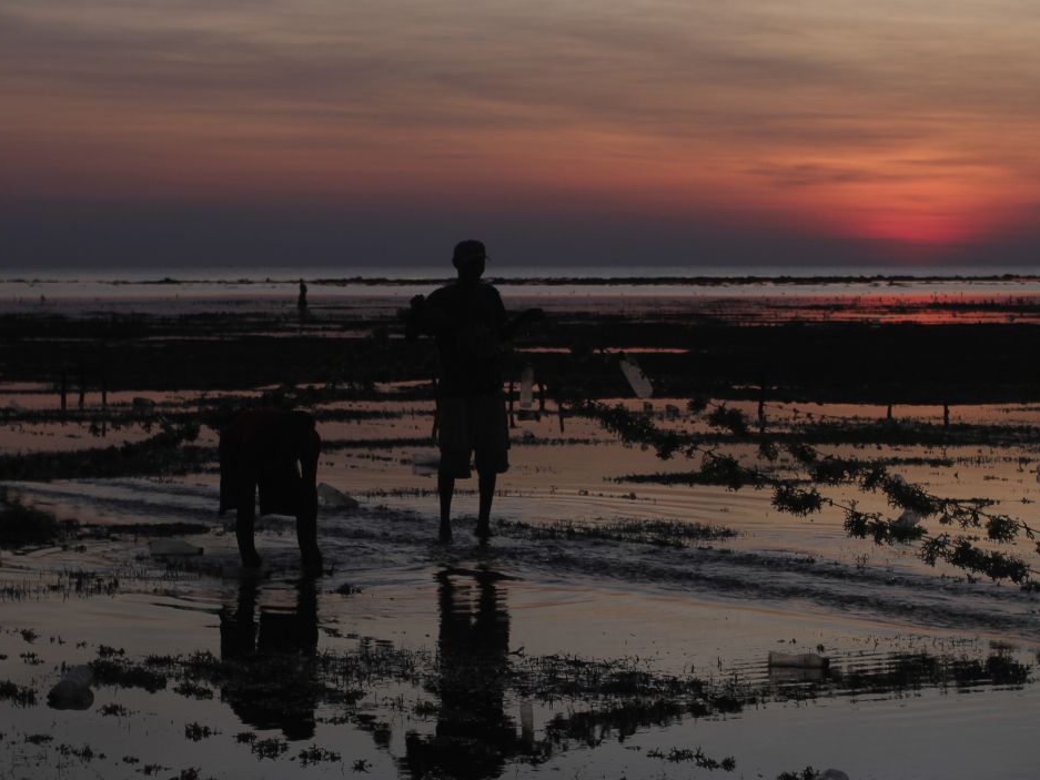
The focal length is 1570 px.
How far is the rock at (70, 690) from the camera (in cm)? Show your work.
Edge pixels: (47, 694), (94, 694)
True size ≈ 28.5 cm
Apparent size = 94 - 47 = 47 px
Depth = focal length × true size / apparent size = 1570 × 28.5 / 47 = 952.0 cm
